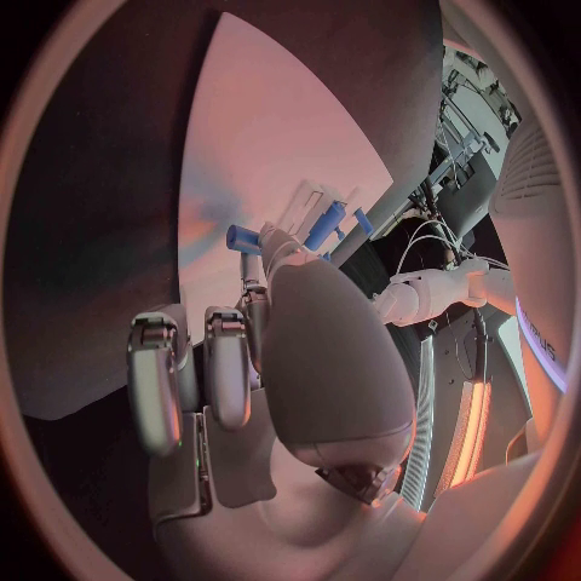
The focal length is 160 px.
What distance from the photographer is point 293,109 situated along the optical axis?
0.263 ft

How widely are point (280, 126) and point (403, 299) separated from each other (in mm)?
380

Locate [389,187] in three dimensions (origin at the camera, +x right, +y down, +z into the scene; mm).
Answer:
(230, -183, 300)

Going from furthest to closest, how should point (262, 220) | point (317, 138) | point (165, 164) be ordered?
point (262, 220) → point (317, 138) → point (165, 164)

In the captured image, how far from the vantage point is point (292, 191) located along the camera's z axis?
0.145m

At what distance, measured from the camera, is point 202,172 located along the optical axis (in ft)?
0.259

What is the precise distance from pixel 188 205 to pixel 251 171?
0.152ft

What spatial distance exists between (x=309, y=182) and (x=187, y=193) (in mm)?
108

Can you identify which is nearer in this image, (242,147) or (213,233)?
(242,147)

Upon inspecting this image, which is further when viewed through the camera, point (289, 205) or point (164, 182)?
point (289, 205)

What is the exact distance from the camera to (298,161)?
0.391 feet

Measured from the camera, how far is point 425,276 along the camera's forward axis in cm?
34.1

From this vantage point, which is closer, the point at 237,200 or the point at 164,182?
the point at 164,182

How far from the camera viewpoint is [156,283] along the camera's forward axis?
121 mm

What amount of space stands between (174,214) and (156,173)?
0.029m

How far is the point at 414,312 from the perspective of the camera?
1.057 ft

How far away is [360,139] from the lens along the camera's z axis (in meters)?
0.134

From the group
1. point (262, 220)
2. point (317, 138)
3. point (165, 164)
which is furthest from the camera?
point (262, 220)

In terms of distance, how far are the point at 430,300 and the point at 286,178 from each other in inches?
16.85

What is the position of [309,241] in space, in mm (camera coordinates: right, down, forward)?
(28, -47, 200)

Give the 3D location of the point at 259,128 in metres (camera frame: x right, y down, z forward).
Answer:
(-0.017, -0.077, 0.080)

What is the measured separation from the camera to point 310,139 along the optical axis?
0.107 meters

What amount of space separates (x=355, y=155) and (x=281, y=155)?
0.334 feet
